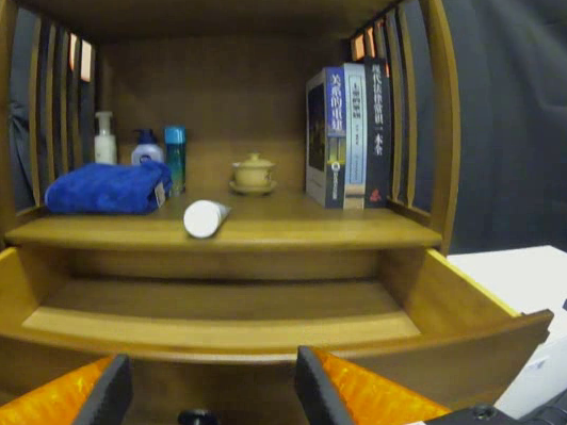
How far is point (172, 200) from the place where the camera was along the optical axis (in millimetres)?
602

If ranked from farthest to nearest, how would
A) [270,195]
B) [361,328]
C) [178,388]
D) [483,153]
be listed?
[483,153], [270,195], [361,328], [178,388]

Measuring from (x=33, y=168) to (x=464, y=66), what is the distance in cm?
145.3

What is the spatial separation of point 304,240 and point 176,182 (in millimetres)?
373

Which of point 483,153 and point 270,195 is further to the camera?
point 483,153

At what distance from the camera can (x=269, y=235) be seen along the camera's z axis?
1.388ft

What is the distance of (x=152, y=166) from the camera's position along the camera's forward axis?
1.874 ft

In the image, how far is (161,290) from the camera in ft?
1.599

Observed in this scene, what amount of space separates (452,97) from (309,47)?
1.410ft

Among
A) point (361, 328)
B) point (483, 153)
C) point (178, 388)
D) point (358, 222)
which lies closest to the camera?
point (178, 388)

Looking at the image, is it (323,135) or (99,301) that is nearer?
(99,301)

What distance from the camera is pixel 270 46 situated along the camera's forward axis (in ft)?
2.259

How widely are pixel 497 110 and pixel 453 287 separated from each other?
1220mm

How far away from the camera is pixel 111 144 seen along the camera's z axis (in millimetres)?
646

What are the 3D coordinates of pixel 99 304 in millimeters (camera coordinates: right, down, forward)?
(-253, 150, 426)

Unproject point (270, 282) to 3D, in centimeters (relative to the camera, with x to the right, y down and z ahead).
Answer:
(-1.9, 12.7, 54.1)

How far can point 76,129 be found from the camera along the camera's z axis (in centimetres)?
55.4

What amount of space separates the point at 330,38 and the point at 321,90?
25.6 cm

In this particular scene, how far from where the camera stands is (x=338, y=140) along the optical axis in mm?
545

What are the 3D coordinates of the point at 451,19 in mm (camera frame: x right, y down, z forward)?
(754, -899, 1112)

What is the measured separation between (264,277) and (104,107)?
21.41 inches

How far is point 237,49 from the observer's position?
2.234ft
